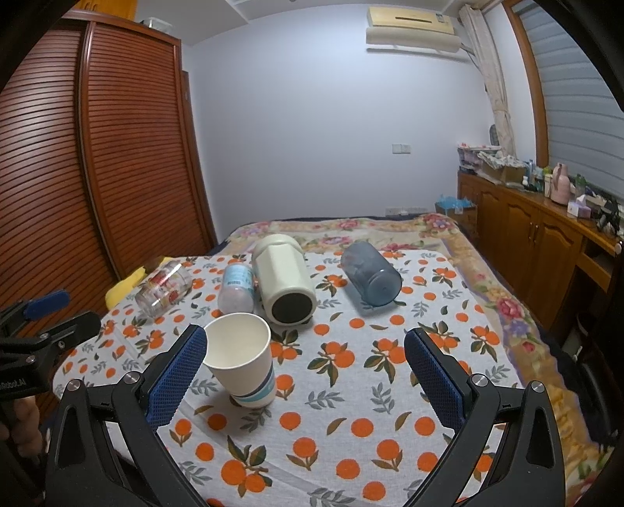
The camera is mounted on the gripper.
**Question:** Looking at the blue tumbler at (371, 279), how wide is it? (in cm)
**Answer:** 6 cm.

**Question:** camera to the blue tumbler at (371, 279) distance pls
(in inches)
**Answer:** 13 in.

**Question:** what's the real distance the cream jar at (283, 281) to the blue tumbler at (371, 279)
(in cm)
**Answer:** 12 cm.

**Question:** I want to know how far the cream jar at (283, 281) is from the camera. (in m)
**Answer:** 0.30 m.

